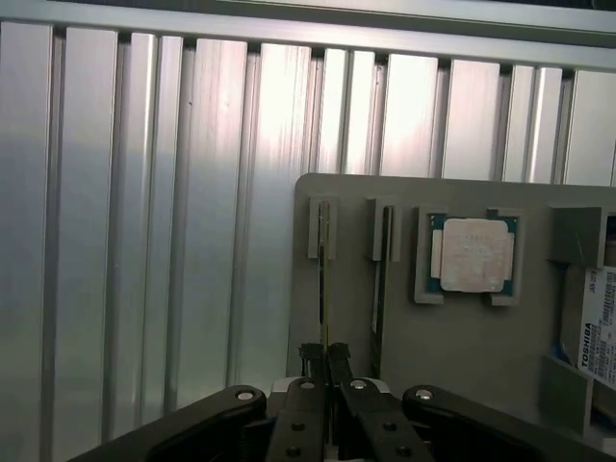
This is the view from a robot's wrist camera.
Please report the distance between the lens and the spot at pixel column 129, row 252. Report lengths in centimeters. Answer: The spot at pixel column 129, row 252 lies at roughly 23.9 cm from the camera.
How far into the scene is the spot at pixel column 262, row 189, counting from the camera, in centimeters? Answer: The distance between the lens and the spot at pixel column 262, row 189 is 23.7 cm.
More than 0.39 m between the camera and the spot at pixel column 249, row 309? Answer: No
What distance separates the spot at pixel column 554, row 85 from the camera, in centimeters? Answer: The camera is separated from the spot at pixel column 554, row 85 by 23.9 cm.
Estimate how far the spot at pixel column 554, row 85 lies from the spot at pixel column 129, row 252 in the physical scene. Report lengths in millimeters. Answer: The distance of the spot at pixel column 129, row 252 from the spot at pixel column 554, row 85 is about 291 mm.
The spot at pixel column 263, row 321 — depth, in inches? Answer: The estimated depth of the spot at pixel column 263, row 321 from the camera is 9.4 in.
